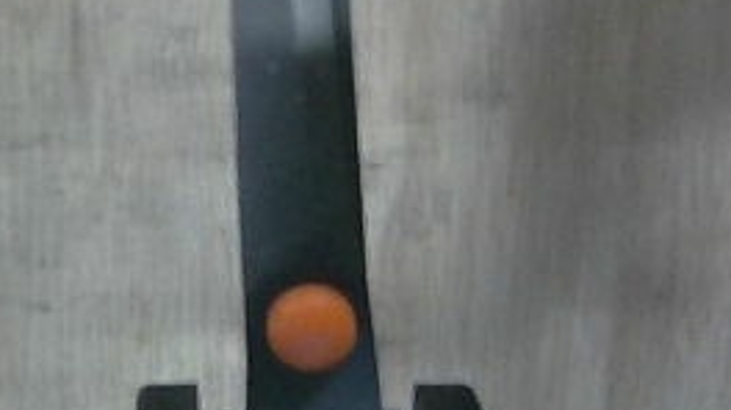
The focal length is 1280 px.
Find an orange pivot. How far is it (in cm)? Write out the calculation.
Pixel: (311, 331)
Endpoints: (267, 328), (358, 328)
Apparent size = 358 − 267 = 91 px
Actual size ≈ 1.0 cm
Distance = focal length × actual size / apparent size = 1280 × 1.0 / 91 = 14.1 cm
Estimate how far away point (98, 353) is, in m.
0.217
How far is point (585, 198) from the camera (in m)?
0.219
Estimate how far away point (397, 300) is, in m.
0.217
